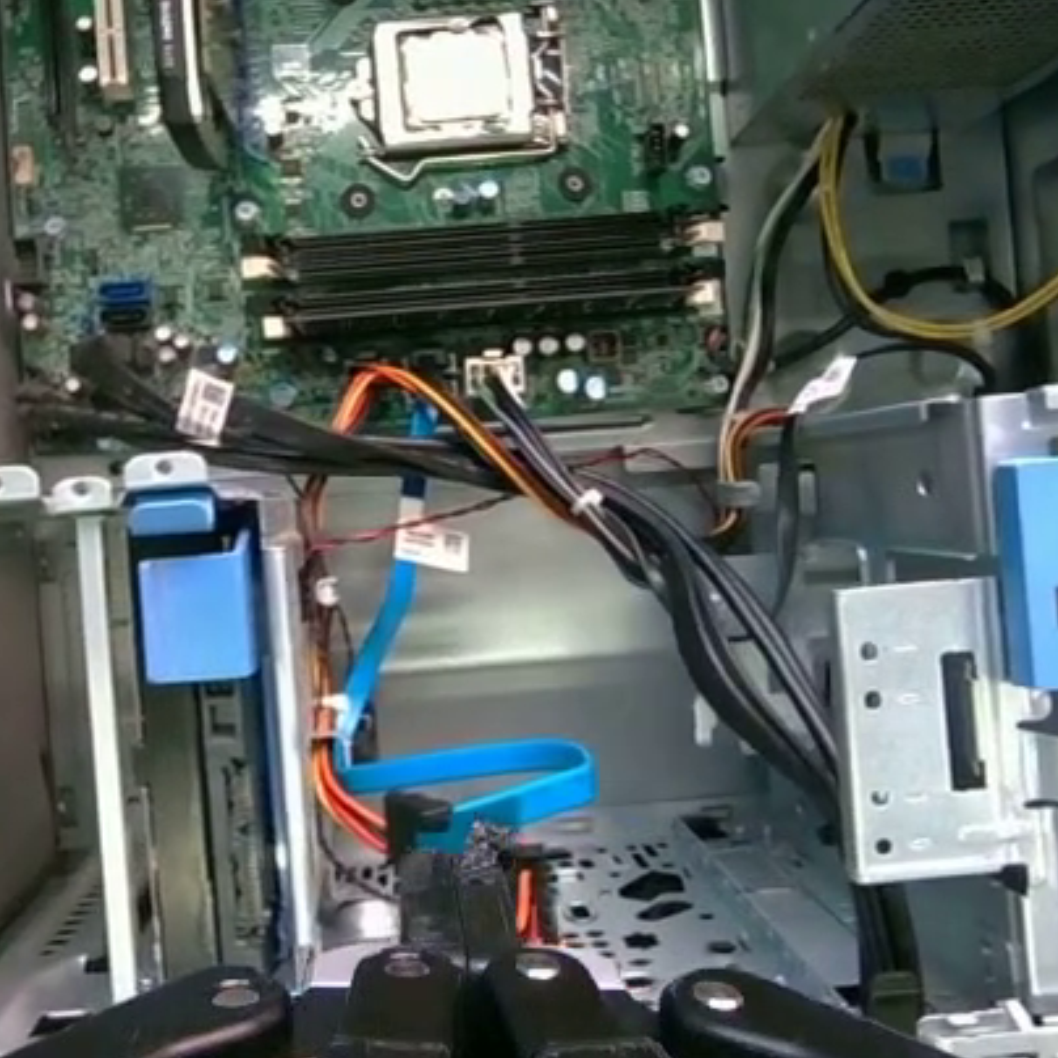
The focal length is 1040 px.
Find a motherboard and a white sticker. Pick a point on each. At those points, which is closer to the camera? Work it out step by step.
Motherboard: at (352, 103), depth ≈ 35.8 cm
White sticker: at (208, 396), depth ≈ 28.4 cm
Comparison: 28.4 < 35.8
Closer to the camera: white sticker
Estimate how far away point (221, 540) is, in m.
0.225
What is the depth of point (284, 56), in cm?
35.9
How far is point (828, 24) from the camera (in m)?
0.282
